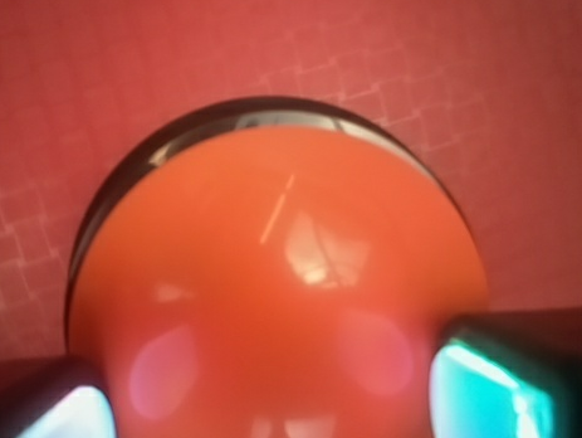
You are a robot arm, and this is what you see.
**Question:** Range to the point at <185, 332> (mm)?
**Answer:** 69 mm.

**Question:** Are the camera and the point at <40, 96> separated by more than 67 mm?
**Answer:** Yes.

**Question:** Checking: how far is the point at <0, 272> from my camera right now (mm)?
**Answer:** 91 mm.

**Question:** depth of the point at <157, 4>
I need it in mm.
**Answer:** 93 mm.

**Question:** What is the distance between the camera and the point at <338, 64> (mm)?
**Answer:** 97 mm.

